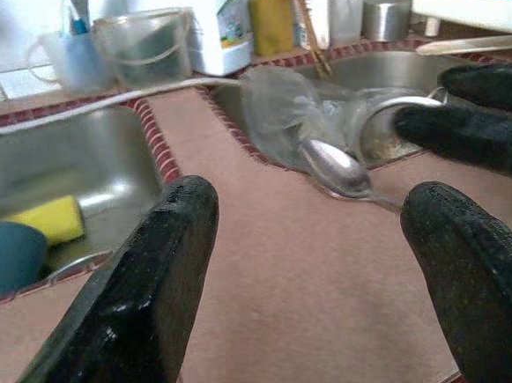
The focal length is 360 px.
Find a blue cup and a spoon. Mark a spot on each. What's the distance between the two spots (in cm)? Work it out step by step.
Blue cup: at (22, 242), depth ≈ 39.4 cm
Spoon: at (339, 173), depth ≈ 25.7 cm
Difference across the image ≈ 34.3 cm
Depth difference = 39.4 - 25.7 = 13.7 cm
Total distance = sqrt(difference across the image^2 + depth difference^2) = sqrt(34.3^2 + 13.7^2) = 36.9 cm
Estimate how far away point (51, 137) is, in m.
0.457
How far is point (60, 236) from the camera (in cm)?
46.1
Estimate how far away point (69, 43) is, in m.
0.448
